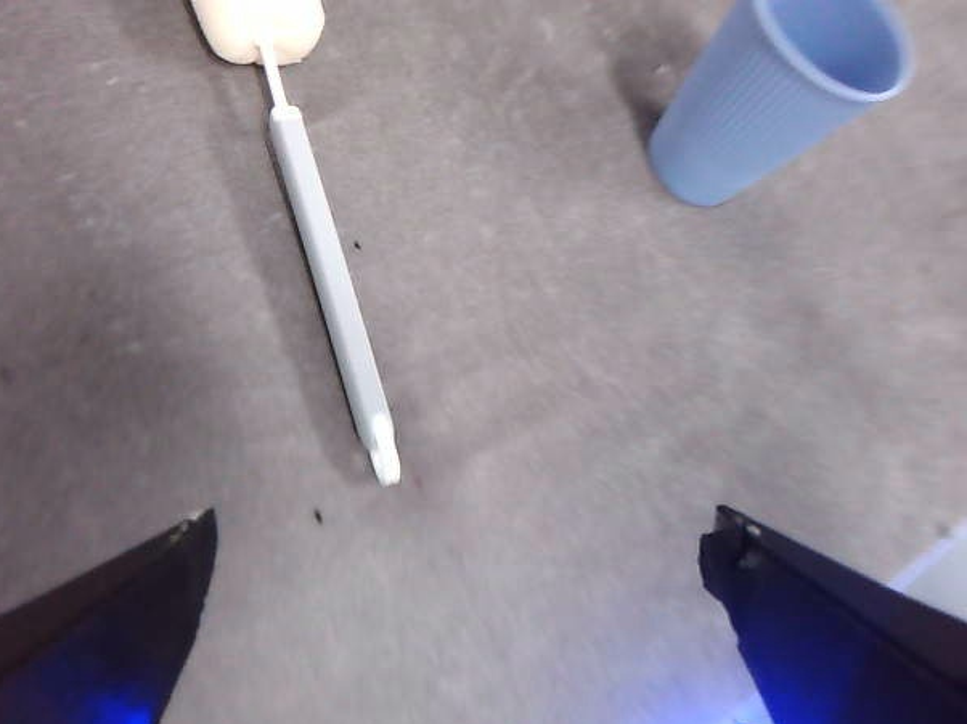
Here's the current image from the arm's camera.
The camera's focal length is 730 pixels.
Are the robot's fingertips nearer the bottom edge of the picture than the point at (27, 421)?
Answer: Yes.
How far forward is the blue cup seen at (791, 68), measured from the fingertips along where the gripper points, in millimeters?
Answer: In the gripper's forward direction, the gap from the tips to the blue cup seen at (791, 68) measures 210 millimeters.
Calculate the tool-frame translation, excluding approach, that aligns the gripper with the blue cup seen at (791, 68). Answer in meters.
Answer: The alignment correction needed for the blue cup seen at (791, 68) in the end effector's frame is 0.132 meters to the right and 0.089 meters up.
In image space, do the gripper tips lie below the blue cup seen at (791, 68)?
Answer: Yes.
